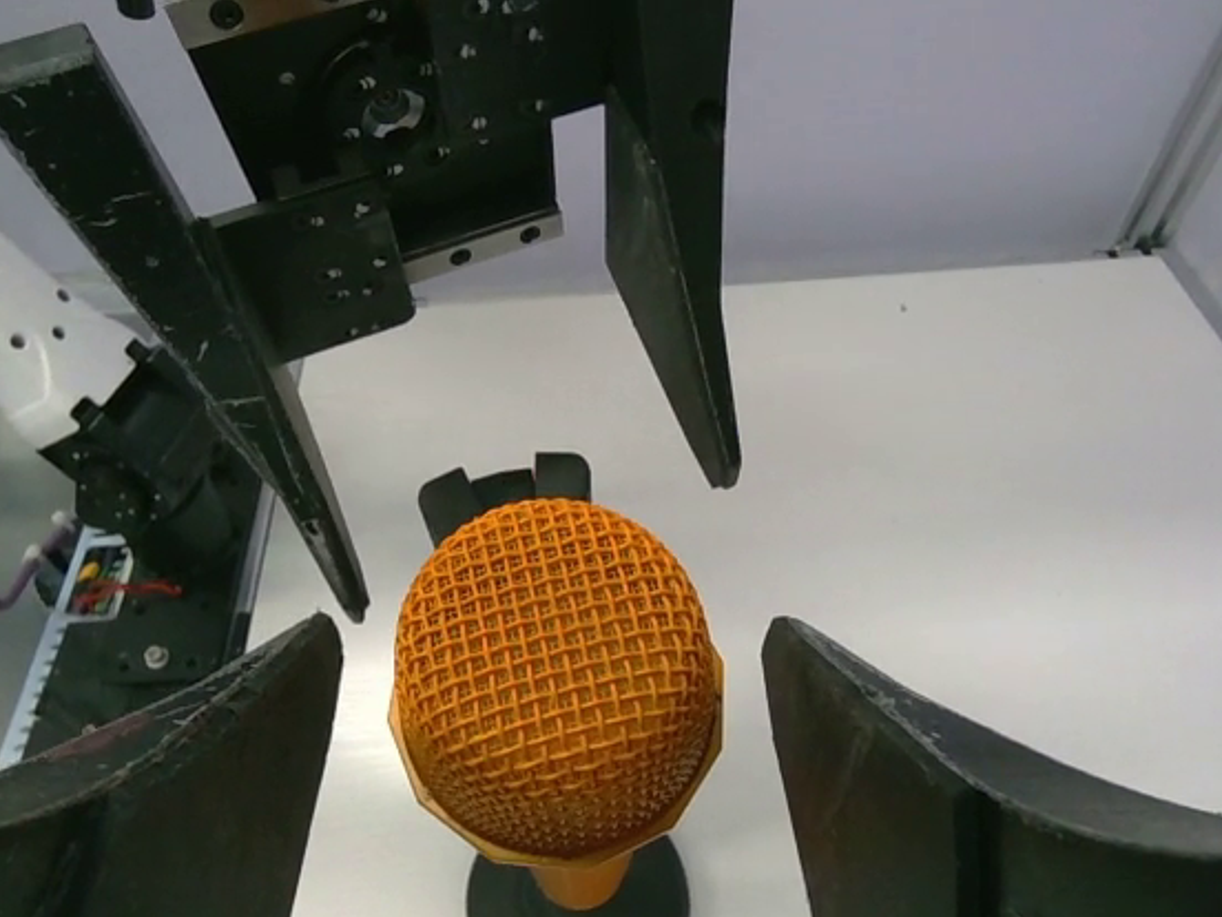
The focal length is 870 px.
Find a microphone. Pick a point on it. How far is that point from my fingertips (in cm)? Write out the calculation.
Where the fingertips would meet: pixel (553, 639), depth ≈ 14.9 cm
Microphone: pixel (558, 670), depth ≈ 10.4 cm
Ahead = object depth − fingertip depth = 10.4 − 14.9 = -4.5 cm
Right of the fingertips ≈ 0.2 cm
Down from the fingertips ≈ -0.2 cm
Total distance = √(ahead² + right² + down²) = √((-4.5)² + 0.2² + (-0.2)²) = 4.5 cm
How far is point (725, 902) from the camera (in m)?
0.43
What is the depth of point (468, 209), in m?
0.23
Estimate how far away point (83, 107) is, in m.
0.14
